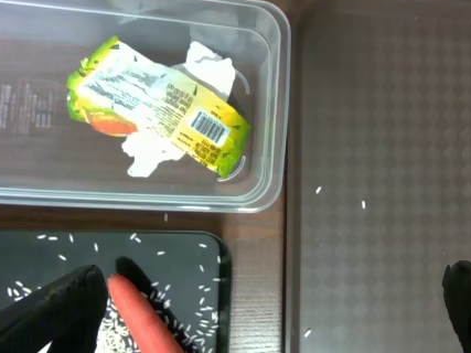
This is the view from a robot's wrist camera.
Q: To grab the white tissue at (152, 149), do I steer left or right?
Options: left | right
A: left
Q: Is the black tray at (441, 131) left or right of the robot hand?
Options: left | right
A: right
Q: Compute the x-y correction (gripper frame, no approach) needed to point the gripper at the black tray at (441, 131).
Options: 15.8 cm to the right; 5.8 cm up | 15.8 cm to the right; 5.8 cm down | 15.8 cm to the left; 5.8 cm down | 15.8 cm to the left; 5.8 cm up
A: 15.8 cm to the right; 5.8 cm down
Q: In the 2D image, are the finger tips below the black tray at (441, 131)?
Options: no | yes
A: yes
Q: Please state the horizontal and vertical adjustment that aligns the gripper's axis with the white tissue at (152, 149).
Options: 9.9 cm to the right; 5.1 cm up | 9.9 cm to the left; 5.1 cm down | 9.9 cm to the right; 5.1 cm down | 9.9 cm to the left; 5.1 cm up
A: 9.9 cm to the left; 5.1 cm down
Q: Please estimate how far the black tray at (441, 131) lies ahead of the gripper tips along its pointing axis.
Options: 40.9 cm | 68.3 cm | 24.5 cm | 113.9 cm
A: 24.5 cm
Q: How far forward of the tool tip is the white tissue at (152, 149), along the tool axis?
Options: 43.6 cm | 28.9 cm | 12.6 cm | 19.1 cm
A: 19.1 cm
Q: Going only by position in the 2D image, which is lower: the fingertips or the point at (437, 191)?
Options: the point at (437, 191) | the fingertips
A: the fingertips
